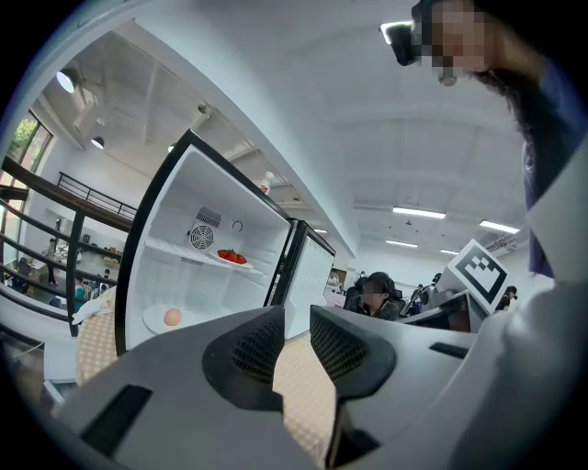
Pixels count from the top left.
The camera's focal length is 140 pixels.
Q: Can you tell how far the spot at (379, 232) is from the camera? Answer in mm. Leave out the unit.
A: 5564
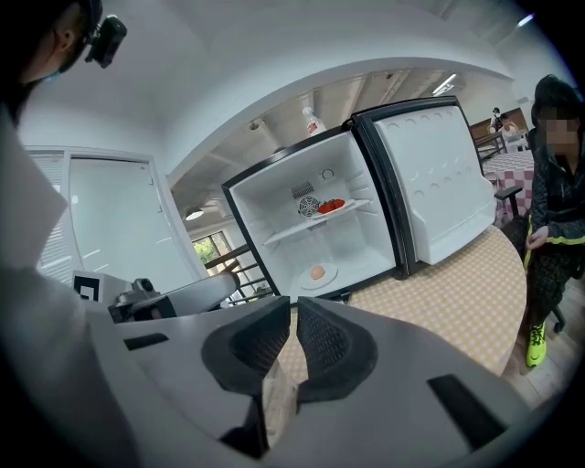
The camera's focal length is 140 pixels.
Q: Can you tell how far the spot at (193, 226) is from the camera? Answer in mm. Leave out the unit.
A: 4018
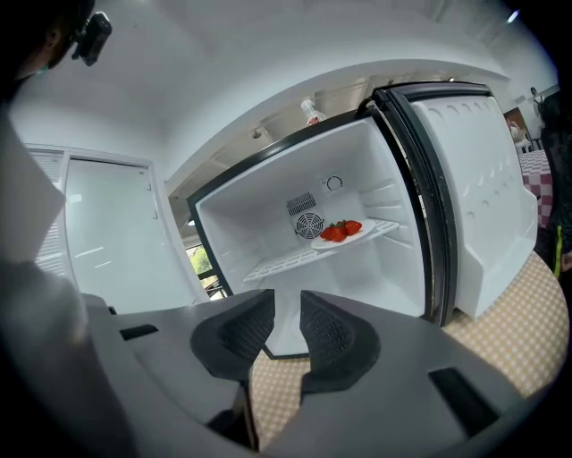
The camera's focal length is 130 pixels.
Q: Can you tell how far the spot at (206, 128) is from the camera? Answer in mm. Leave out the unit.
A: 1085
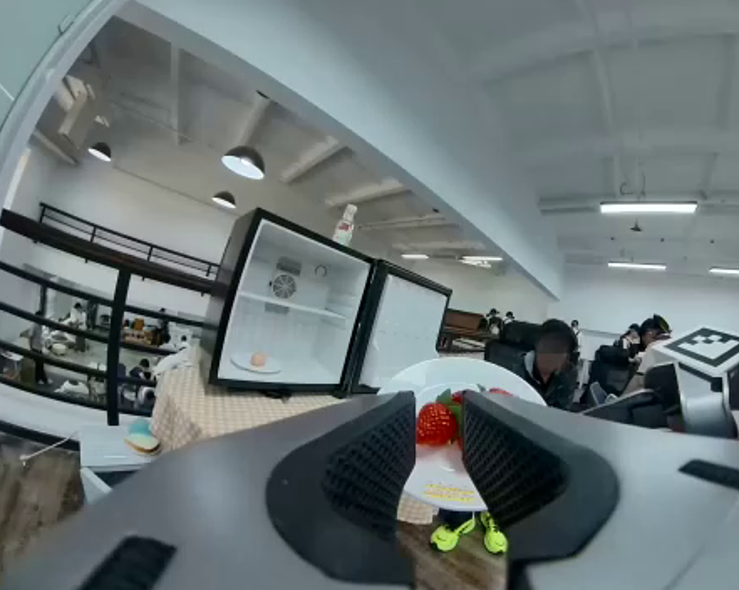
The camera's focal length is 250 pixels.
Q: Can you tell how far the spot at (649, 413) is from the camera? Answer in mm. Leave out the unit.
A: 91
